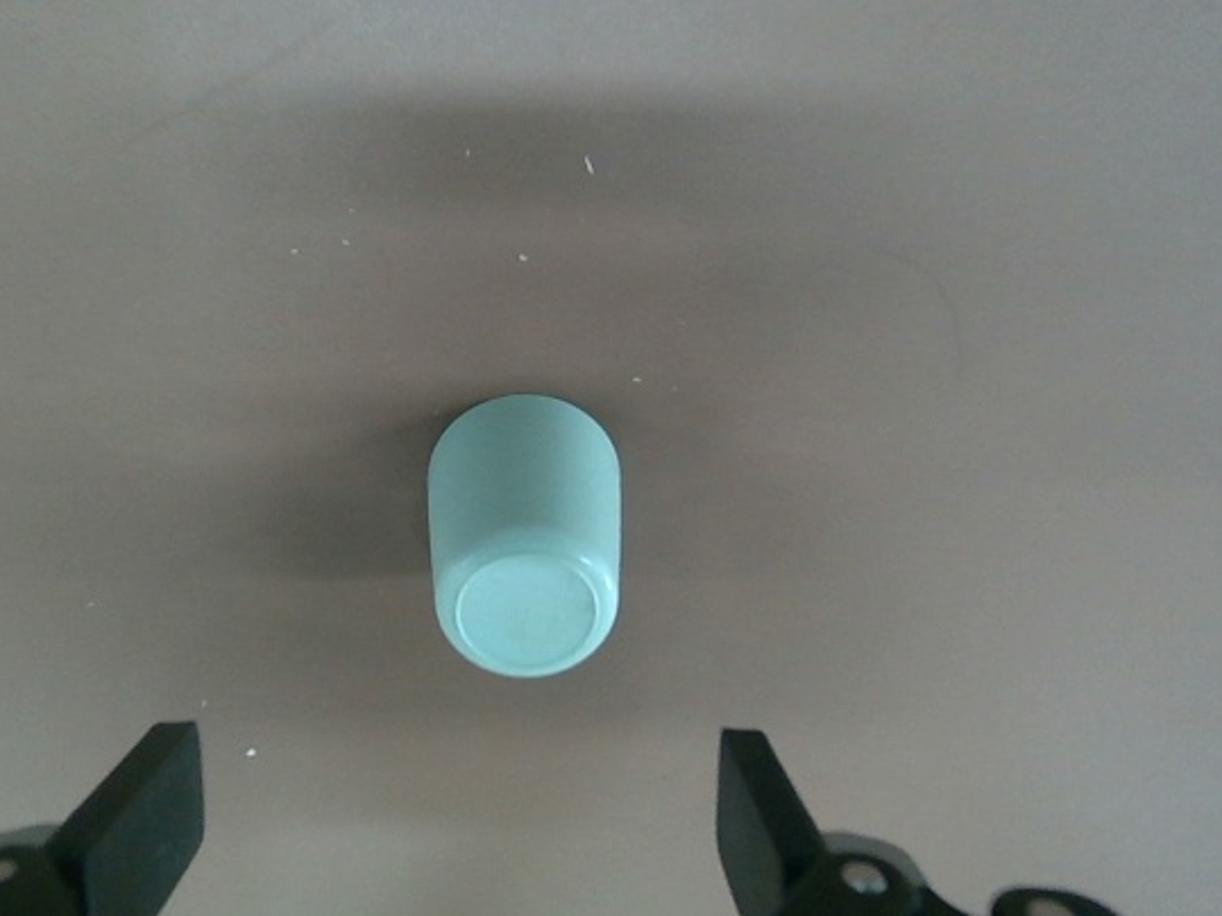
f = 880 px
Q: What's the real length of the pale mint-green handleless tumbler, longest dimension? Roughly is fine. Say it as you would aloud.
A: Four inches
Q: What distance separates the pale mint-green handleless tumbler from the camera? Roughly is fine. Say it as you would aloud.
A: Ten inches
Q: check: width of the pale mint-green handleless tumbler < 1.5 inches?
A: No
